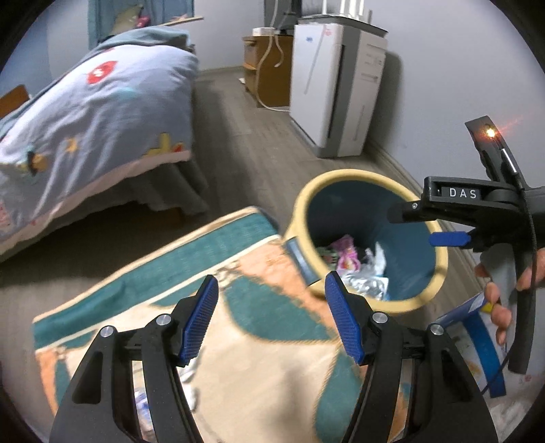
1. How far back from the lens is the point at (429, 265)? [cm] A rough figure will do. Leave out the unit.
27
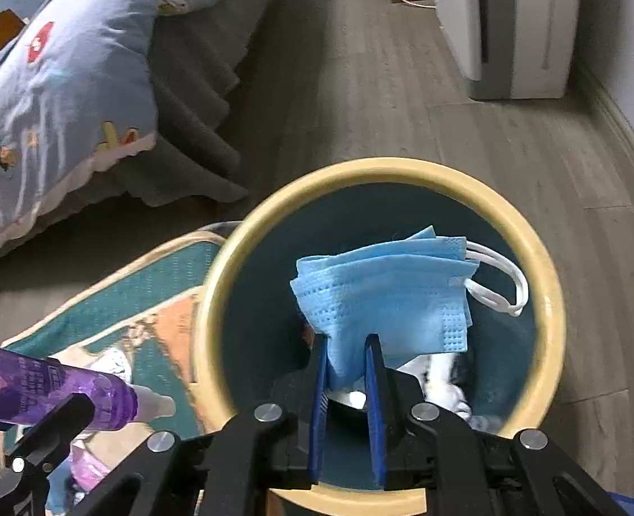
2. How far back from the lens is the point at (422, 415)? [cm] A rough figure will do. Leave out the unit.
7
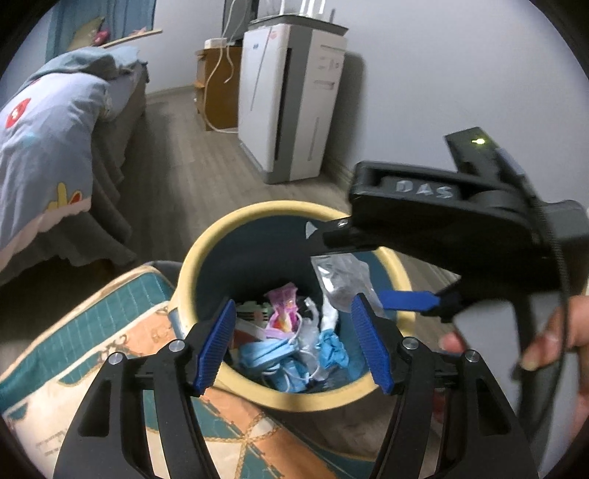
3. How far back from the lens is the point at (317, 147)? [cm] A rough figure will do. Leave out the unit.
77
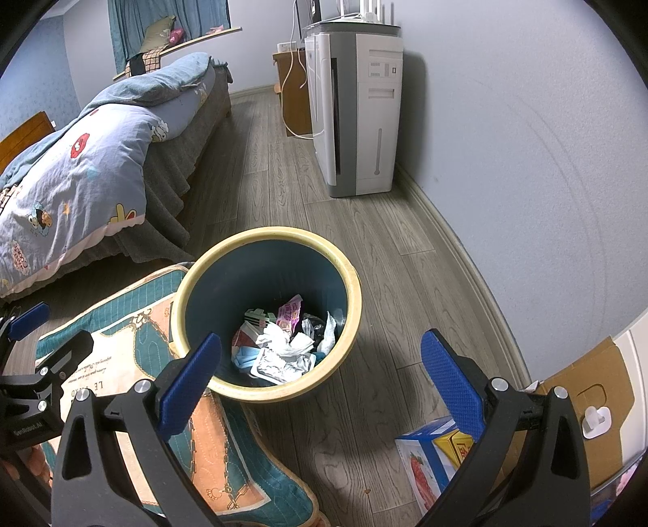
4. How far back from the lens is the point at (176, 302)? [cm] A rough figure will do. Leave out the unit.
30
